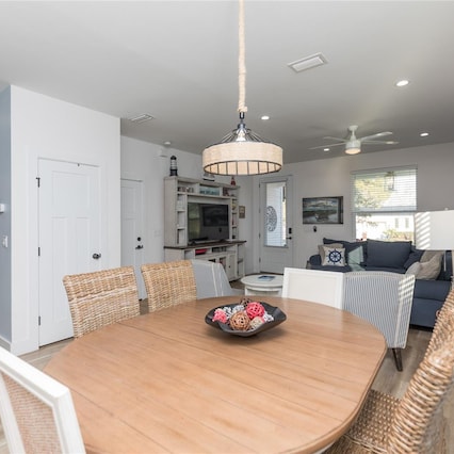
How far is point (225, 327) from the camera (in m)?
1.475
